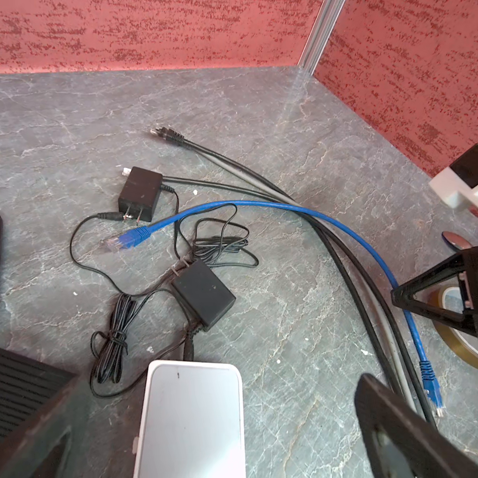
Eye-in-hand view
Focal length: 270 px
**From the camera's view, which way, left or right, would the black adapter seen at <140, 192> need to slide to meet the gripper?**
Right

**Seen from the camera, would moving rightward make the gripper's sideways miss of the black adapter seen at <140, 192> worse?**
Yes

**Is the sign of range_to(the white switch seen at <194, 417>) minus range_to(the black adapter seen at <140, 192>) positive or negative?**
Negative

